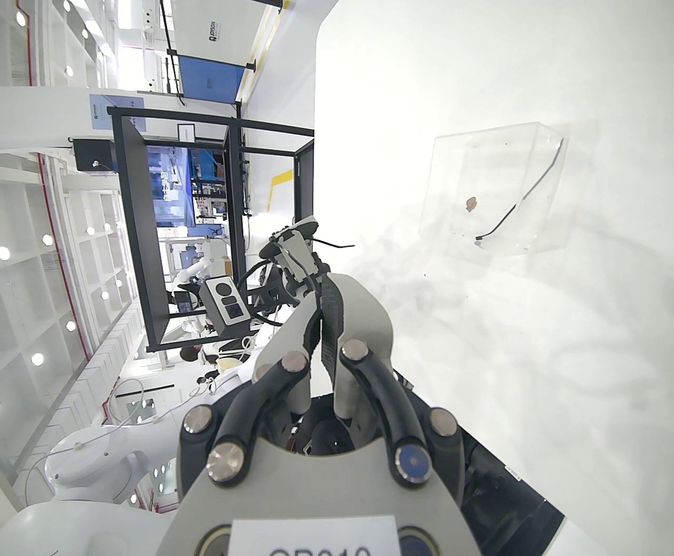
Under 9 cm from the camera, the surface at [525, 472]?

no

